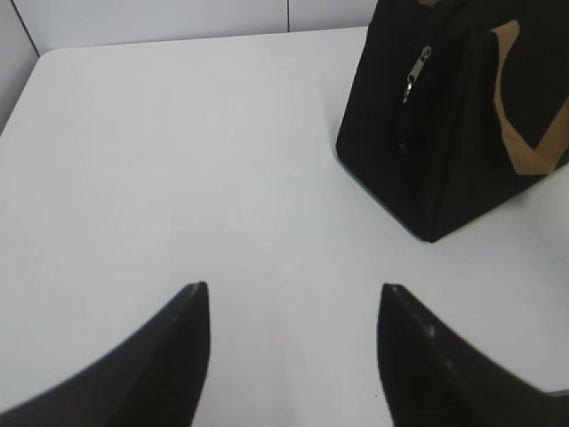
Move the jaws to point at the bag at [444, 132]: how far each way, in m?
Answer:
right 0.119, up 0.003
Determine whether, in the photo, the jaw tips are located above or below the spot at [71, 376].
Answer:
above
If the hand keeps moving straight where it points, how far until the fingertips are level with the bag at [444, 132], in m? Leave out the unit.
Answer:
0.236
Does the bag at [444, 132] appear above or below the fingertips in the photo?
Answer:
above
